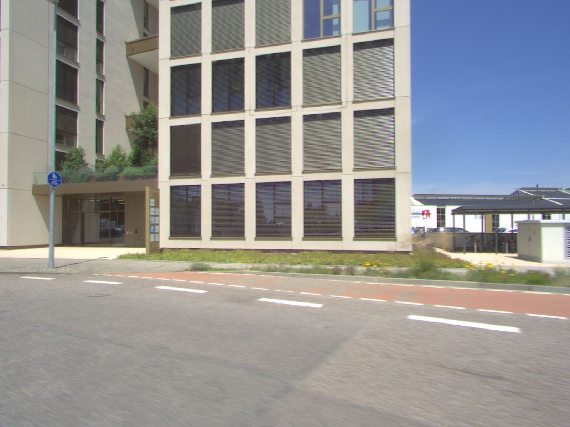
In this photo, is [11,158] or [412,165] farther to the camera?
[11,158]

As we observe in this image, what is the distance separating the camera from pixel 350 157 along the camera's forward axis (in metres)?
18.8

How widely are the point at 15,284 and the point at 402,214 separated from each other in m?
16.2

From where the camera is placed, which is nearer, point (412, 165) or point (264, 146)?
point (412, 165)

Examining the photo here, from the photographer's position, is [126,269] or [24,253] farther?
[24,253]

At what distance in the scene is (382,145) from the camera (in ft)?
61.2

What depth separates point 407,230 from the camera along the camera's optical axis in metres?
18.1

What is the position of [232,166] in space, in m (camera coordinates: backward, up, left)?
(-20.22, 2.62, 3.05)

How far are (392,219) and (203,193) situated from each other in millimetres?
10570

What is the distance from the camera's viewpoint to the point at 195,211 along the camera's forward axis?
67.9 feet

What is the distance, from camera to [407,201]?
1818 centimetres

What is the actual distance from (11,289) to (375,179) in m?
16.0

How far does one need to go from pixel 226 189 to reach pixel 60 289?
13292 millimetres

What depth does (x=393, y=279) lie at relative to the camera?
31.5ft

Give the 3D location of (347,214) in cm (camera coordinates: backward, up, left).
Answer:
(-1872, -5, -331)

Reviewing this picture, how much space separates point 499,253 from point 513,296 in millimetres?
14951

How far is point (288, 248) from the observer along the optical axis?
19.3 metres

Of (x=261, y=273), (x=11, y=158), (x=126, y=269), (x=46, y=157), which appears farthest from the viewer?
(x=46, y=157)

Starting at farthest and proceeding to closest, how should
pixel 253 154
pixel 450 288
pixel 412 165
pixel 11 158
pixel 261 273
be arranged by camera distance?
pixel 11 158 → pixel 253 154 → pixel 412 165 → pixel 261 273 → pixel 450 288

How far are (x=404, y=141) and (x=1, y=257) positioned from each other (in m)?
20.7

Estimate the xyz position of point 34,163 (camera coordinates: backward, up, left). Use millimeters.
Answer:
(-24925, 3571, 18538)

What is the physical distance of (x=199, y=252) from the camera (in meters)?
17.2

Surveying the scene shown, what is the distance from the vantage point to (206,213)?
2028 cm
